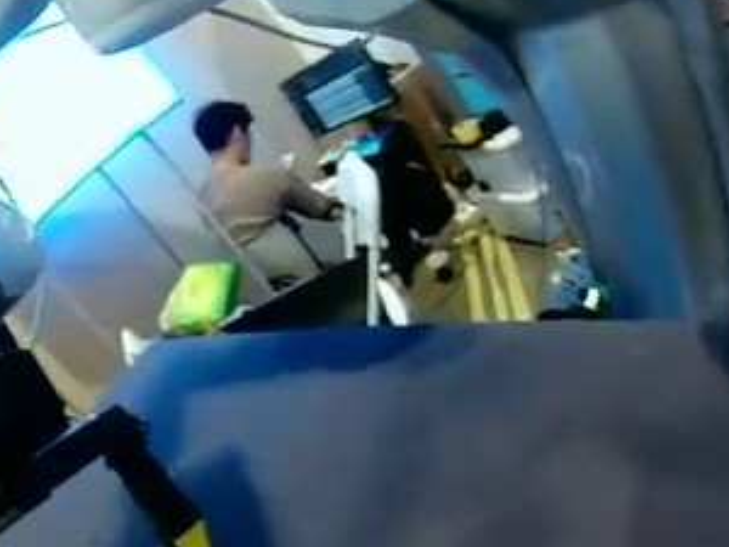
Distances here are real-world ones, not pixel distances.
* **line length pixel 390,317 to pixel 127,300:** 1.30 m
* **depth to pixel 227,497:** 0.45 m
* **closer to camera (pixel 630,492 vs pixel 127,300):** pixel 630,492
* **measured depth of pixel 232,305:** 1.89 m
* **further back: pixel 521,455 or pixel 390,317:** pixel 390,317
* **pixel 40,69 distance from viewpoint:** 1.48 m
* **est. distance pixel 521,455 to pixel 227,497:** 0.29 m
